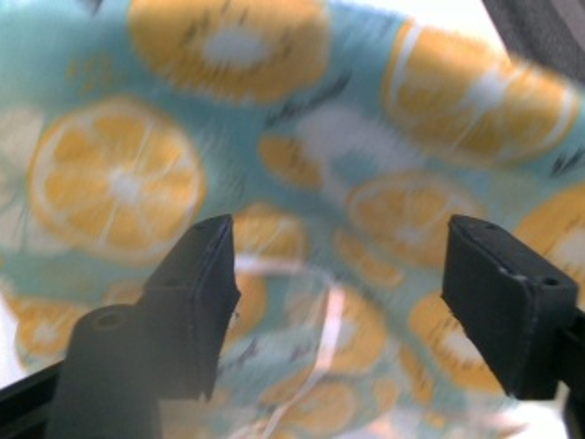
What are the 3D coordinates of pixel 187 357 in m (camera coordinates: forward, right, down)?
(0.069, -0.018, 0.024)

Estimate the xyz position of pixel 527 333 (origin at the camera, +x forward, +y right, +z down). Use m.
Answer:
(0.069, 0.042, 0.020)

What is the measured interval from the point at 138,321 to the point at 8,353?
304 mm

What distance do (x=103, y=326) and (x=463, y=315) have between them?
0.246 ft

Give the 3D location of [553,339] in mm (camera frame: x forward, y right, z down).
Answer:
(69, 46, 21)

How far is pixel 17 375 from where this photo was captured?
292 mm

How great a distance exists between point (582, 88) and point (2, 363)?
1.564m

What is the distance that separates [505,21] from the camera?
4.103ft

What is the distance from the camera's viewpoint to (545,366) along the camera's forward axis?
7.1cm

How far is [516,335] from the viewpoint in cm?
7.2

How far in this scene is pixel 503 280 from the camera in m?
0.075

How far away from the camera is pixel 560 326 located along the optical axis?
0.068 meters

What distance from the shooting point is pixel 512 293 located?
7.3cm

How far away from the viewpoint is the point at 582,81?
1236mm

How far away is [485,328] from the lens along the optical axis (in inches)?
3.24
